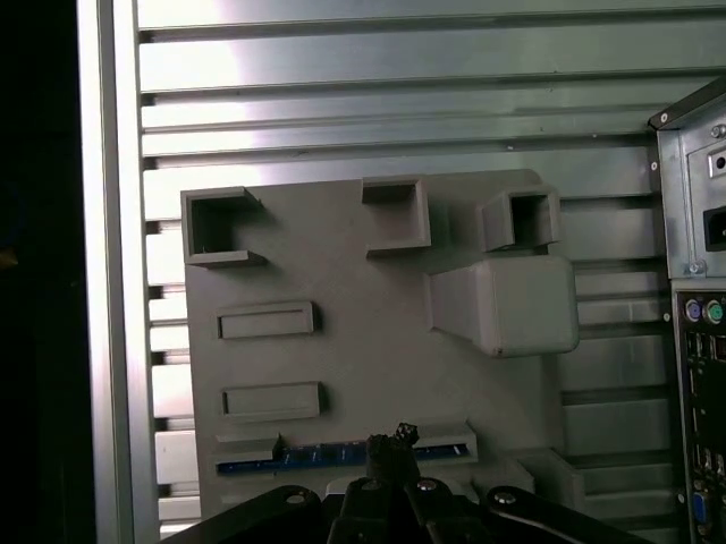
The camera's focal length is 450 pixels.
In this picture, how far from the camera is the point at (x=39, y=206), in cm? 106.0 centimetres
Would you say the point at (x=450, y=30) lies more than 60 centimetres from where the camera is? Return a boolean. false
From this vantage point, how far off is the point at (x=596, y=163), in cm? 28.0 centimetres
What's the distance to the point at (x=456, y=376) from the camera position, in cm? 26.7 centimetres
